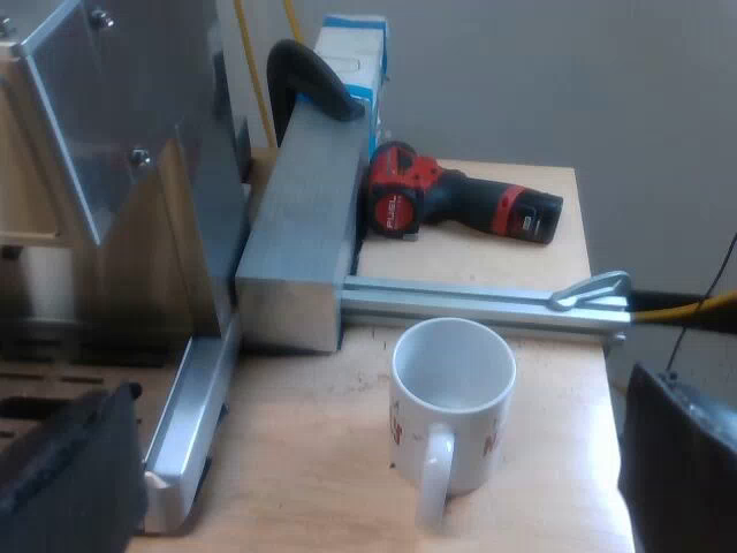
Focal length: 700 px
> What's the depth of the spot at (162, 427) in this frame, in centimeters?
46 centimetres
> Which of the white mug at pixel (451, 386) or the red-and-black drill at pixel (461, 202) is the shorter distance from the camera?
the white mug
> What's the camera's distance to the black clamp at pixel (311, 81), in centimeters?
72 centimetres
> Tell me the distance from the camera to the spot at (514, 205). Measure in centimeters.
66 centimetres
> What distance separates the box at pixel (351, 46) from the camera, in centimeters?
83 centimetres
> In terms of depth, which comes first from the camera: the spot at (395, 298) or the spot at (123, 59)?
the spot at (123, 59)
